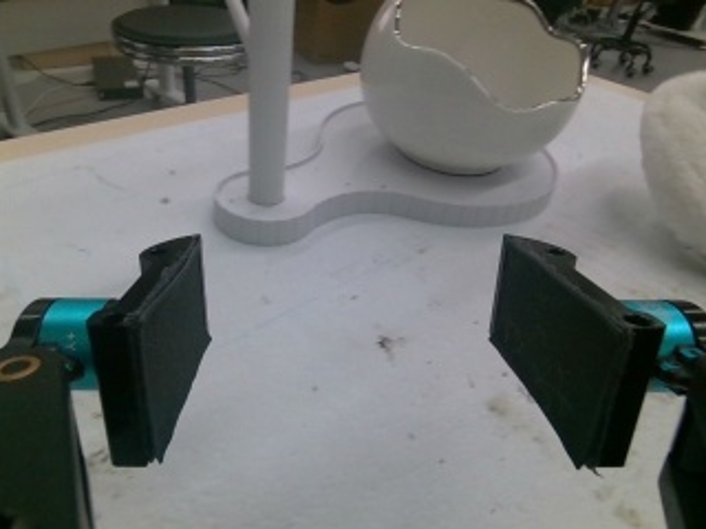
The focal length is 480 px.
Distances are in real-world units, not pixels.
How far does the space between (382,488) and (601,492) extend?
0.077m

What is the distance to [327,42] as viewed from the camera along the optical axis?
102.95 inches

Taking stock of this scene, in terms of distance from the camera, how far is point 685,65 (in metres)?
3.587

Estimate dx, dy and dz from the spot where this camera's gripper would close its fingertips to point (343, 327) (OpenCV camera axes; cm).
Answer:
(-0.4, 2.1, 10.3)

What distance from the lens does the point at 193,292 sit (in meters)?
0.094

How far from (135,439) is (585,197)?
1.135 feet

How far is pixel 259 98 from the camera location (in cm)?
22.8

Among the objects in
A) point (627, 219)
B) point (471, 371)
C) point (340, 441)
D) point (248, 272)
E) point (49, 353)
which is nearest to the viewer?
point (49, 353)

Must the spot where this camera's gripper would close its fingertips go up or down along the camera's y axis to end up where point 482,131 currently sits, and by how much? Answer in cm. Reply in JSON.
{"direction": "up", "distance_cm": 8.1}

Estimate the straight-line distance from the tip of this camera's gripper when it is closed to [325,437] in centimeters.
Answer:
8.1

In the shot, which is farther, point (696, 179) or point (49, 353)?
point (696, 179)

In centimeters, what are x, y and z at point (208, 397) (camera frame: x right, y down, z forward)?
(-5.5, 5.1, 17.8)

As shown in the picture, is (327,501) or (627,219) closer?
(327,501)

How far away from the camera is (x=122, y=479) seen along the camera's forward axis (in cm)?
14.9

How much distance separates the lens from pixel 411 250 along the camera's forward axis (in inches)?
10.64

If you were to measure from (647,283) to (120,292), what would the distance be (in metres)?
0.276

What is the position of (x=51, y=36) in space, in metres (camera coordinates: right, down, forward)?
(-0.983, -0.748, 1.470)

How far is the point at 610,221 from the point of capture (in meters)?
0.326

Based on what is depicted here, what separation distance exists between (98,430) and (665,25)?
4953mm

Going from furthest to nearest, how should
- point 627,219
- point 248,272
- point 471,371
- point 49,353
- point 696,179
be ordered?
point 627,219, point 696,179, point 248,272, point 471,371, point 49,353

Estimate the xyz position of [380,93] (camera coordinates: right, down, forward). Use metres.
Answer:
(0.016, -0.102, 0.288)

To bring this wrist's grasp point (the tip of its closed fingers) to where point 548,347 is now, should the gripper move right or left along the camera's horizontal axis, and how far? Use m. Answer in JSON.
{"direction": "right", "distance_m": 0.037}

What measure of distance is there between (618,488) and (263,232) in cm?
18.6

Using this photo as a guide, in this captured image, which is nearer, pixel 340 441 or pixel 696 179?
pixel 340 441

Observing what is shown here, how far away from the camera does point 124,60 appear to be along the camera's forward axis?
6.836 ft

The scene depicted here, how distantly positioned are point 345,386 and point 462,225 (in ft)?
0.468

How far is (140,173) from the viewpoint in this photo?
0.963 feet
